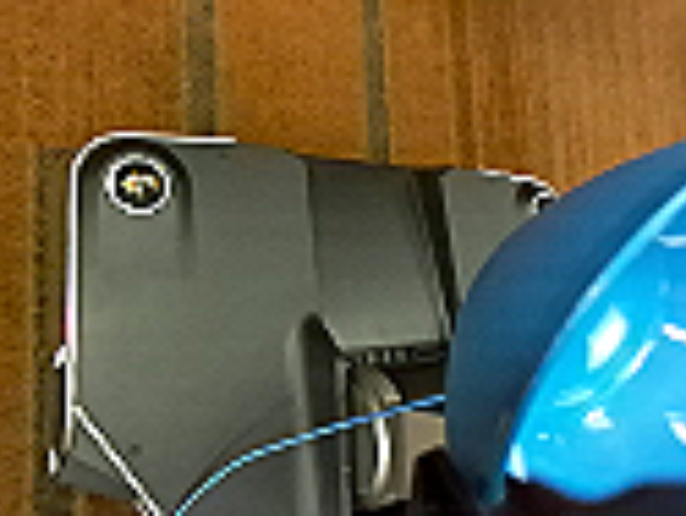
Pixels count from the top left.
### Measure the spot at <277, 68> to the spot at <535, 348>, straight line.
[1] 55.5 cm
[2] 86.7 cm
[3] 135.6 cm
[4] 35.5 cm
[2] 86.7 cm

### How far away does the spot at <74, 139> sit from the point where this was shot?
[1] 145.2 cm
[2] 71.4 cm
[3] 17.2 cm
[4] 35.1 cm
[2] 71.4 cm

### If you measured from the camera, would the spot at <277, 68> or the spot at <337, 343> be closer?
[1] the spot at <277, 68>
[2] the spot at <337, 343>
[2] the spot at <337, 343>

